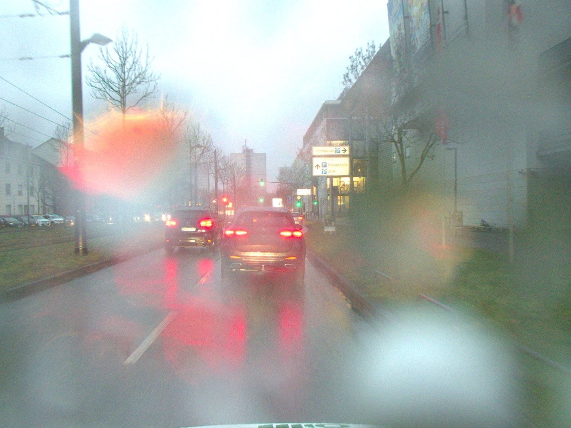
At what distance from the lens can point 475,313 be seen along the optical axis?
25.1ft

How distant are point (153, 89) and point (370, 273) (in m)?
15.5

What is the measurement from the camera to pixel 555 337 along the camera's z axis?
635 centimetres

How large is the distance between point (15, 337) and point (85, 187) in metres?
10.5

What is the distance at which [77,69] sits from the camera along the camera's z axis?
1659cm

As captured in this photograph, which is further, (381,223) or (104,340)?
(381,223)

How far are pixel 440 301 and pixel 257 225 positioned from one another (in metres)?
4.33

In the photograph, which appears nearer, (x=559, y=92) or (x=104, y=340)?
(x=104, y=340)

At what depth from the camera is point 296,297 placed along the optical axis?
38.4 feet

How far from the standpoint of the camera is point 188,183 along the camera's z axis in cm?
2031

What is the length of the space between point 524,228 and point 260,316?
1007 inches

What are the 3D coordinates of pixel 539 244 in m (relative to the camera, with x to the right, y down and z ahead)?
(9.65, 1.10, 22.14)

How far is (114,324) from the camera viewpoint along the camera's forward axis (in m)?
7.66

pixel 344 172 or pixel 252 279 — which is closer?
pixel 252 279

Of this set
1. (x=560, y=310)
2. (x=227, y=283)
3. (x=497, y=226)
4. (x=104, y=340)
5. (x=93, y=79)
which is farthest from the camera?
(x=497, y=226)

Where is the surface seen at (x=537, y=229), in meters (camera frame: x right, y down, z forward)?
(13.99, 0.80, 32.28)

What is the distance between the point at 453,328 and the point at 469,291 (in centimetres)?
306

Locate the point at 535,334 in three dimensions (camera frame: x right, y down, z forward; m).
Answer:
(2.76, 1.27, 6.45)

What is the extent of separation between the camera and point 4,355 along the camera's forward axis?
6.21m

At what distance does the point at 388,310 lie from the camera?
827 cm

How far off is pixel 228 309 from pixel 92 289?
2683mm

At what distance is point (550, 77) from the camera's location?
1266 inches

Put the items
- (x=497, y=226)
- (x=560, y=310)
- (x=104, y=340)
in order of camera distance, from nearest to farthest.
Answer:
(x=104, y=340) < (x=560, y=310) < (x=497, y=226)
